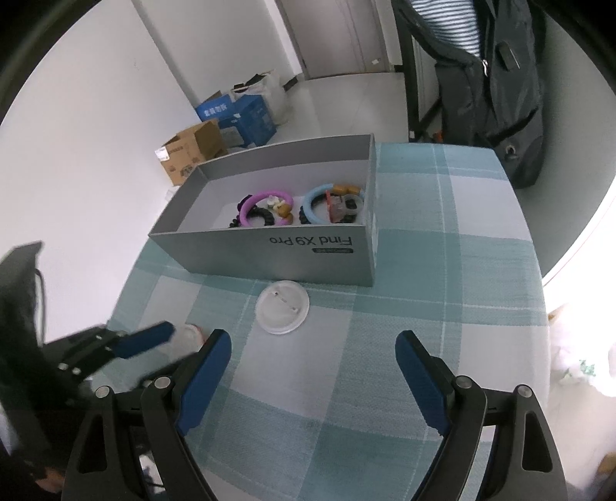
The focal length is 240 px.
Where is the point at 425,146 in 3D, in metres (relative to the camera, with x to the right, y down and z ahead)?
(0.126, -0.137, 0.224)

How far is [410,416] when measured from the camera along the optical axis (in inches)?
4.24

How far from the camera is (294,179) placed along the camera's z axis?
0.683 ft

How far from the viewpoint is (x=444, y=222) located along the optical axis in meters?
0.167

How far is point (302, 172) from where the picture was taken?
0.655 ft

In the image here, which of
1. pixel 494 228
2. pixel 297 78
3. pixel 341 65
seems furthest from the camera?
pixel 297 78

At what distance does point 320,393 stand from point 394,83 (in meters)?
2.024

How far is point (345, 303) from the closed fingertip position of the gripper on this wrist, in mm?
37

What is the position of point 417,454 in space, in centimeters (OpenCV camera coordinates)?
(5.8, 10.5, 9.3)

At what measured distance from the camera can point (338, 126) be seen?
109.6 centimetres

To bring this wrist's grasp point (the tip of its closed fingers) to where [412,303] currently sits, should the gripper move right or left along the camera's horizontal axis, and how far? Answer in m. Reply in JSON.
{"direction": "right", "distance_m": 0.062}

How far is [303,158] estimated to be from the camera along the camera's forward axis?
188 mm

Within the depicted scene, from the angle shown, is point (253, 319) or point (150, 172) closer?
point (253, 319)

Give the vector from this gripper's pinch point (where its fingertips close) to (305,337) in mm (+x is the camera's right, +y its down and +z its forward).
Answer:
(-7, 10, 23)

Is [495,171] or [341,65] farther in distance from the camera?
[341,65]

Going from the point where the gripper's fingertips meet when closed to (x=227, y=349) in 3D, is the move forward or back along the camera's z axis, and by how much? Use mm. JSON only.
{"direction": "back", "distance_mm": 26}

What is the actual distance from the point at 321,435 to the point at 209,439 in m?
0.084

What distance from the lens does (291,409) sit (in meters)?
0.129

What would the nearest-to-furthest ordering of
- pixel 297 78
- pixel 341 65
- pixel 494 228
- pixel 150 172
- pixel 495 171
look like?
pixel 494 228 → pixel 495 171 → pixel 150 172 → pixel 341 65 → pixel 297 78

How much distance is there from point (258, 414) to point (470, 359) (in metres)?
0.138

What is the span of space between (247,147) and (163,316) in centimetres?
117.7

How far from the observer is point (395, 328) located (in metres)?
0.139

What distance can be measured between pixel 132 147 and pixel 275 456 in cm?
114.3

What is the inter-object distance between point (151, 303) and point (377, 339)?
22.8 centimetres

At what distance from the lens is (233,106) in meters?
0.913

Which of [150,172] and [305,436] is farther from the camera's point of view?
[150,172]

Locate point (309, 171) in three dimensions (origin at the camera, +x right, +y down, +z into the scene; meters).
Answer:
(-0.004, -0.084, 0.197)
